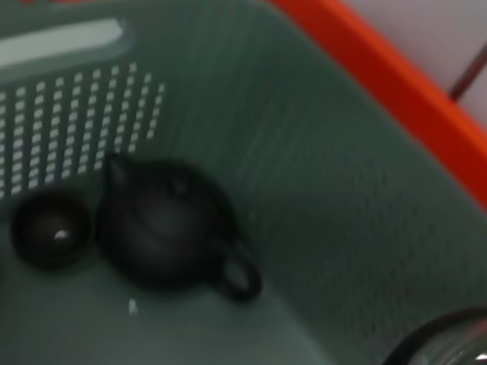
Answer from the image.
Looking at the black teapot, how wide is it? Tell me briefly. Answer: To fit around the black teapot, the fingers should spread 8.2 cm.
what is distance of the black teapot to the camera
Tell me briefly. Answer: The distance between the lens and the black teapot is 40.4 cm.
